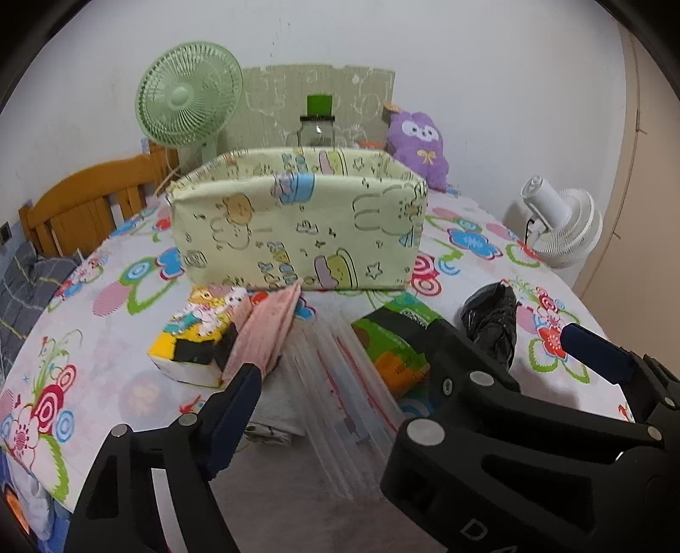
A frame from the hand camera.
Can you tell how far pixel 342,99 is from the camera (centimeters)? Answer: 49.9
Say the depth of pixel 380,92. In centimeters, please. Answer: 49.1
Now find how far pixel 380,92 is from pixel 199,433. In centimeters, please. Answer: 70.2
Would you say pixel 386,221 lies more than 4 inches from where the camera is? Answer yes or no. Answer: Yes
